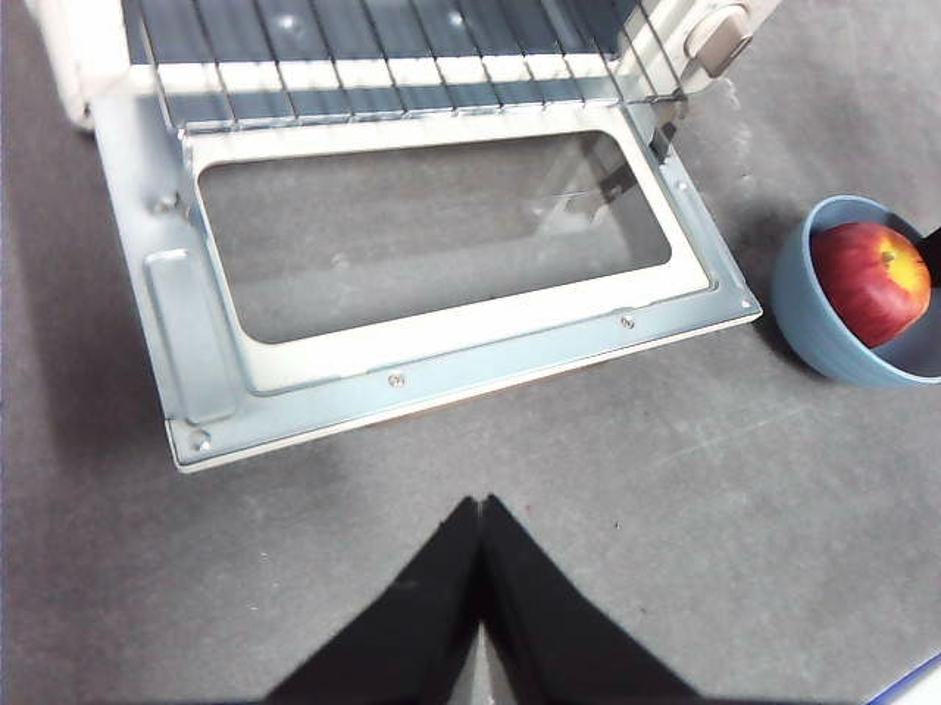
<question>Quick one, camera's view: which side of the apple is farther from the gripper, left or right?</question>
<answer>right</answer>
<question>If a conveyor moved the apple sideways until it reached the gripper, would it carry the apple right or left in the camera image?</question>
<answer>left</answer>
